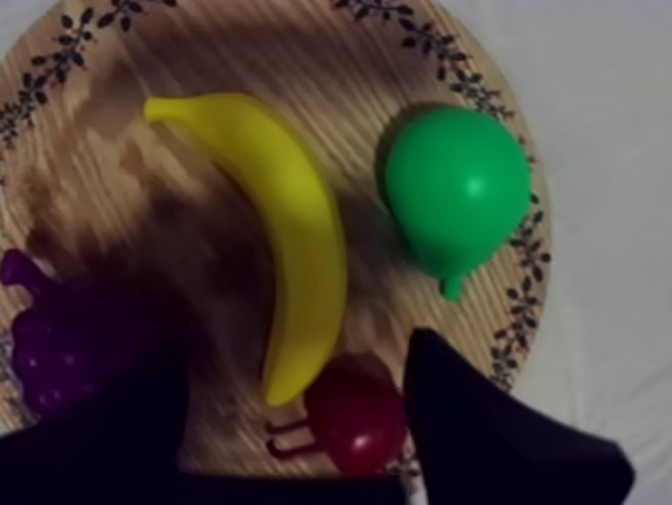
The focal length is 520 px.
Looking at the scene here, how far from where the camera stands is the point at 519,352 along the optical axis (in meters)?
0.265

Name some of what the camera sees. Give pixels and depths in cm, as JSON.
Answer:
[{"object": "yellow banana", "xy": [294, 228], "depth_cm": 20.8}, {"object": "small red fruit", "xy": [354, 415], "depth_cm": 21.6}, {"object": "green pear", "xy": [456, 181], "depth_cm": 20.0}]

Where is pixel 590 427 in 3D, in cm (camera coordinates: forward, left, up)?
(30.4, -17.0, -11.6)

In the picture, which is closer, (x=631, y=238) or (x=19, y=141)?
(x=19, y=141)

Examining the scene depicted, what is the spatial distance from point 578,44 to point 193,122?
0.225 m

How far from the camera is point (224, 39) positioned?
8.77 inches

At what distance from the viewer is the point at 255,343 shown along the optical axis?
0.797 ft

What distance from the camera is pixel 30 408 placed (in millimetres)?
180

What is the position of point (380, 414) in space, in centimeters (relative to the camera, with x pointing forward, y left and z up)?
(21.7, -1.9, -6.9)

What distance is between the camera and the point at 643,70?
0.284m

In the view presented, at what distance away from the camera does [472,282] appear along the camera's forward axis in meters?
0.259

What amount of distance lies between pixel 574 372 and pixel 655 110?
0.587 ft

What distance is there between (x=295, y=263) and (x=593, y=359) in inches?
8.18

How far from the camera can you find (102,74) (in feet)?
0.689

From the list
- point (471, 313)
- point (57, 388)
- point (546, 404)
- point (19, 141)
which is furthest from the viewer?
point (546, 404)

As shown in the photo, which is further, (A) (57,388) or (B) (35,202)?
(B) (35,202)

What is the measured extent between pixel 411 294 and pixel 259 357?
0.080 m

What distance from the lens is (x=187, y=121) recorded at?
210mm
